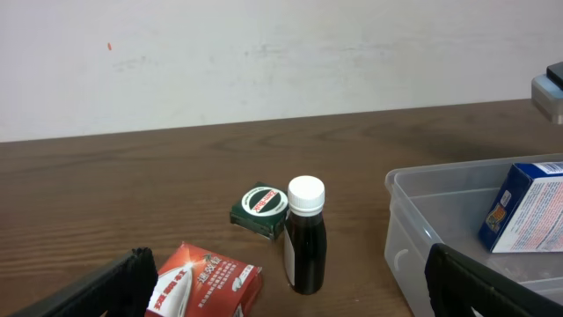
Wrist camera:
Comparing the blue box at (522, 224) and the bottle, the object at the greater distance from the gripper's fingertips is the blue box.
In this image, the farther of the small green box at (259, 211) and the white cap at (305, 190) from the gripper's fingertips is the small green box.
